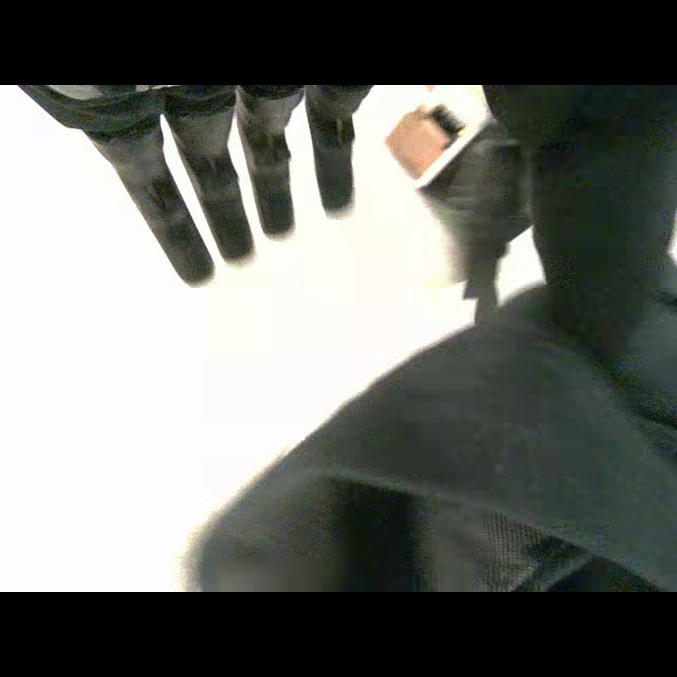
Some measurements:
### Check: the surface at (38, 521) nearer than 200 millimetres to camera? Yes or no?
No

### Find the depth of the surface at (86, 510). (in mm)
510 millimetres, roughly.

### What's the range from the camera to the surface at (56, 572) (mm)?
Close to 467 millimetres.

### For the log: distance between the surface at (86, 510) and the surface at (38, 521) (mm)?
Looks like 48 millimetres.

